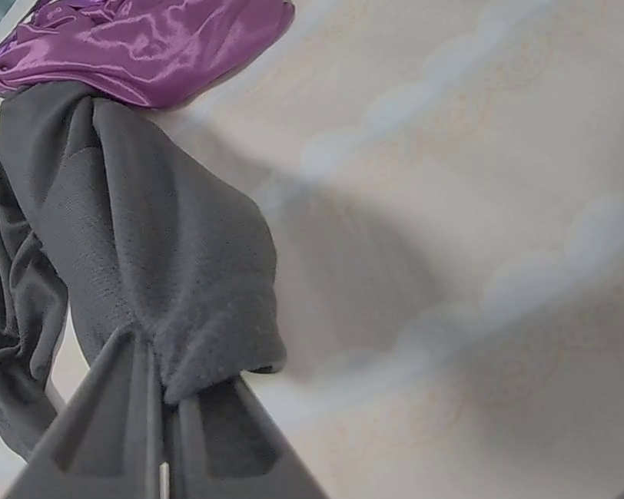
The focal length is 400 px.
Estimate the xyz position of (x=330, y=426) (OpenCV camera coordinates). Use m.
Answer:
(0.008, 0.057, 0.136)

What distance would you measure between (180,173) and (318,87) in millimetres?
80

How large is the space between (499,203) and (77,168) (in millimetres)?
149

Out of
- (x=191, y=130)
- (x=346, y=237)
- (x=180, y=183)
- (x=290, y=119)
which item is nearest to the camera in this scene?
(x=180, y=183)

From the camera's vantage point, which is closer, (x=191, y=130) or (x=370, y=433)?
(x=370, y=433)

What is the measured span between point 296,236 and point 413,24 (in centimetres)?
9.8

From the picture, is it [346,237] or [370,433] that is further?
[346,237]

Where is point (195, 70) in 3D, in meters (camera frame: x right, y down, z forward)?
(-0.058, -0.093, 0.190)

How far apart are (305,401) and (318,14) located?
169 mm

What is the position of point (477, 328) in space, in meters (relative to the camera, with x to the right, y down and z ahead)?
(0.048, 0.024, 0.124)

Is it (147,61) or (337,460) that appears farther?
(147,61)

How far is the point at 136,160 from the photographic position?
12.3cm

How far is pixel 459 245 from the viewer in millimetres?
131

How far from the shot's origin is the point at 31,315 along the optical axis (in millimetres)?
213

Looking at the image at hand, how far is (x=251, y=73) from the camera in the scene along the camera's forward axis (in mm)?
194

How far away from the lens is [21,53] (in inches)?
9.51

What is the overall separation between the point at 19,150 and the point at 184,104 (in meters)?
0.101

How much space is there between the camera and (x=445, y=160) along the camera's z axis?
5.44 inches

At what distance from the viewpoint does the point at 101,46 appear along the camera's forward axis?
0.200 m

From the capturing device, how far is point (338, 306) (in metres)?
0.145

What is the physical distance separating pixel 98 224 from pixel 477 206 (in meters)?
0.120

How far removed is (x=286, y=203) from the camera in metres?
0.165

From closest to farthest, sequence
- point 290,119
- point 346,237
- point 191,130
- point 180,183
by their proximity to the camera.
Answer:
point 180,183, point 346,237, point 290,119, point 191,130
